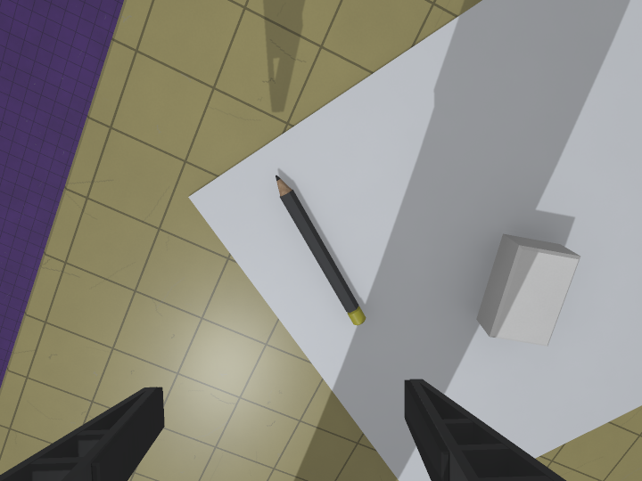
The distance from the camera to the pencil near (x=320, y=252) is 23.7 cm.
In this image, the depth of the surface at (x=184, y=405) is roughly 27.3 cm.
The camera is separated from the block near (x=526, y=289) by 22.8 cm.
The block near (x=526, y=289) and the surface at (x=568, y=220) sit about 4.7 cm from each other.
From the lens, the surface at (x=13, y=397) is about 27.0 cm away.
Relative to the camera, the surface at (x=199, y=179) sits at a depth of 23.4 cm.
